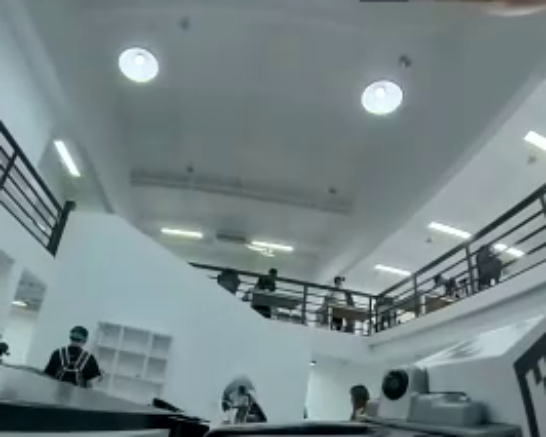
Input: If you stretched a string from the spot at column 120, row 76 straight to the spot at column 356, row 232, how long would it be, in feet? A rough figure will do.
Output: ~17 ft
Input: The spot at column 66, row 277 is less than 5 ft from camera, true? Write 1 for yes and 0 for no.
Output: 0
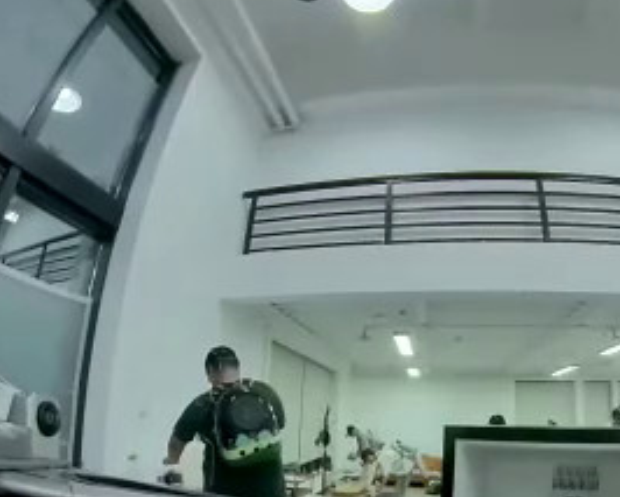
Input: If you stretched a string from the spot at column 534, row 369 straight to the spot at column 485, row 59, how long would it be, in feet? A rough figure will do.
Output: ~14 ft
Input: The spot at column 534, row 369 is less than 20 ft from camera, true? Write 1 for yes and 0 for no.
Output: 1
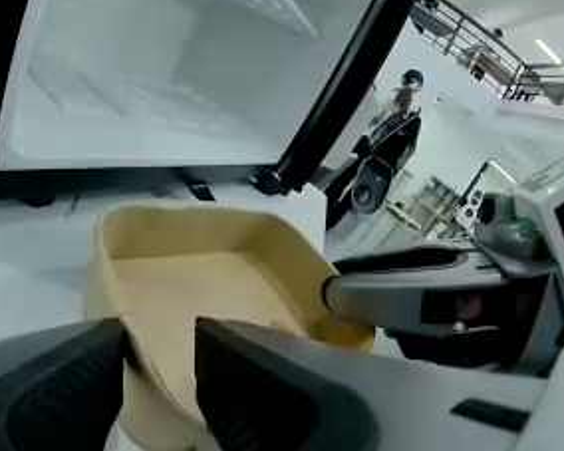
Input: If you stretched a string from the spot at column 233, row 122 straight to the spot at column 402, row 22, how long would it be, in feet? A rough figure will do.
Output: ~1 ft
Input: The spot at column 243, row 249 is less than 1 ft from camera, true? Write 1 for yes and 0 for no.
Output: 1
